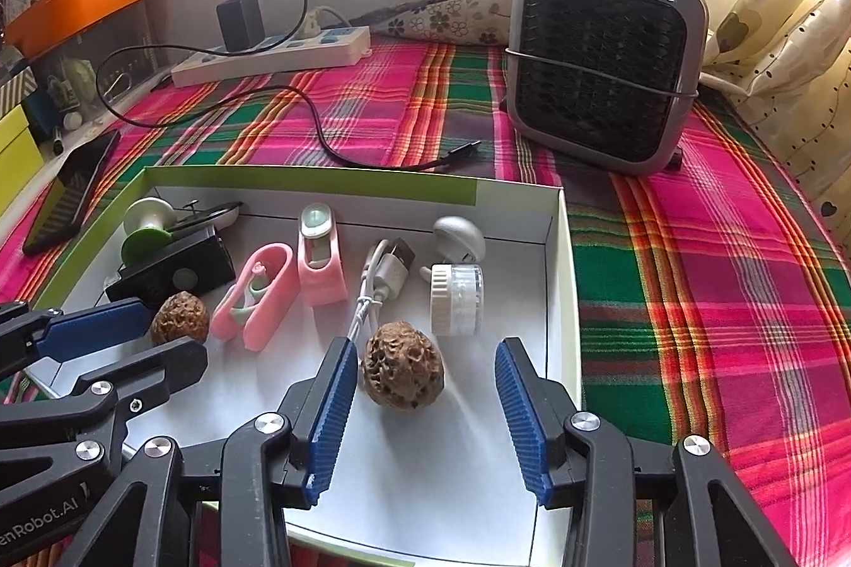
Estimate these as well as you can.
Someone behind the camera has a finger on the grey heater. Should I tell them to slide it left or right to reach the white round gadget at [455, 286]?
left

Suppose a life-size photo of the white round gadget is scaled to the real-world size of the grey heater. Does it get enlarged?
yes

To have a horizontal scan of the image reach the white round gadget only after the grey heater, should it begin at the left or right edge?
right

